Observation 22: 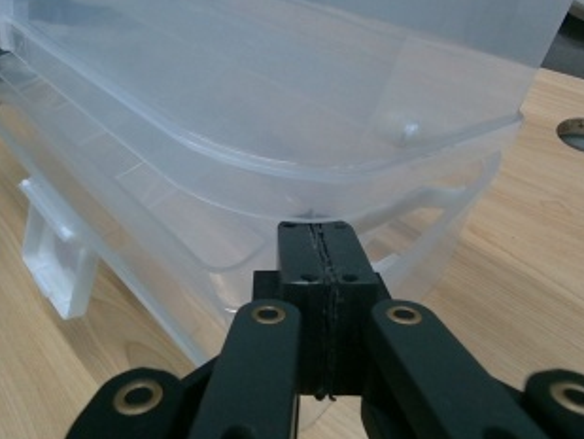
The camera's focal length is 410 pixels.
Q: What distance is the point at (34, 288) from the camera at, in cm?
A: 29.5
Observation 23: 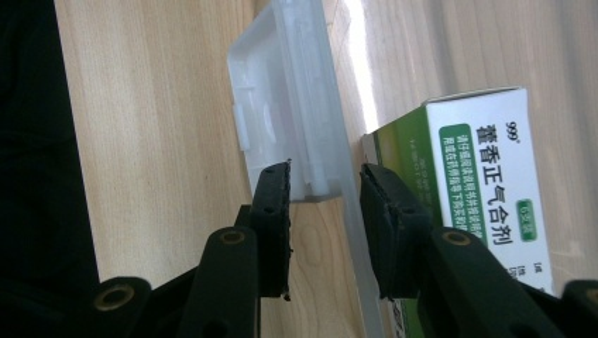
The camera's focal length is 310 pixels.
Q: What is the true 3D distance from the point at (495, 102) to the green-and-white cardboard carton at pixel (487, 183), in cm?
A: 2.3
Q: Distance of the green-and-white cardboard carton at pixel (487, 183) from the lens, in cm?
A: 8.6
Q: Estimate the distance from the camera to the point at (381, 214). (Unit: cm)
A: 8.1
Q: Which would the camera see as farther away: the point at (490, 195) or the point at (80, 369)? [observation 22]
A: point at (490, 195)
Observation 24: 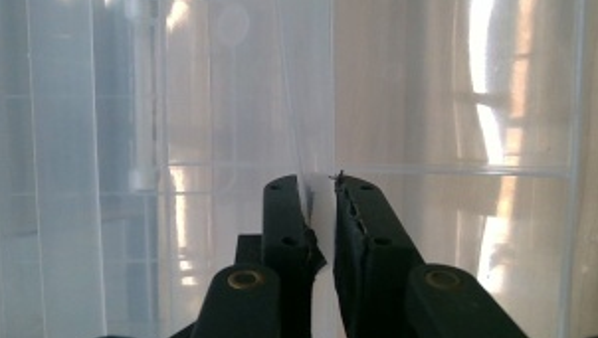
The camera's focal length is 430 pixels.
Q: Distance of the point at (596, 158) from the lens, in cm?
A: 23.6
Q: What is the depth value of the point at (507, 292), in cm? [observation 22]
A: 27.2
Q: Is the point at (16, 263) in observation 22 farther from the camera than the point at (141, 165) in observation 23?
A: yes
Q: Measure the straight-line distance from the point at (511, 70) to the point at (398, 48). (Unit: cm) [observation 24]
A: 7.2
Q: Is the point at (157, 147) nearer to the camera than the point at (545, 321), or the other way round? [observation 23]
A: point at (545, 321)
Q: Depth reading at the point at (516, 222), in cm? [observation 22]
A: 30.9
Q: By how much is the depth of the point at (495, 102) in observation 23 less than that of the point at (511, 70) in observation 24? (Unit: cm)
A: 17.1
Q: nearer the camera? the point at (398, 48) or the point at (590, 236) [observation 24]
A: point at (590, 236)
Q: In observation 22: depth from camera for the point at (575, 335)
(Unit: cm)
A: 25.0
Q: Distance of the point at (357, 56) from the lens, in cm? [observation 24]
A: 31.4
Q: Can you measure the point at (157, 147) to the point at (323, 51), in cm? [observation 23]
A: 13.5
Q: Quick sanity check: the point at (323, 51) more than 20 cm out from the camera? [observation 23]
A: no
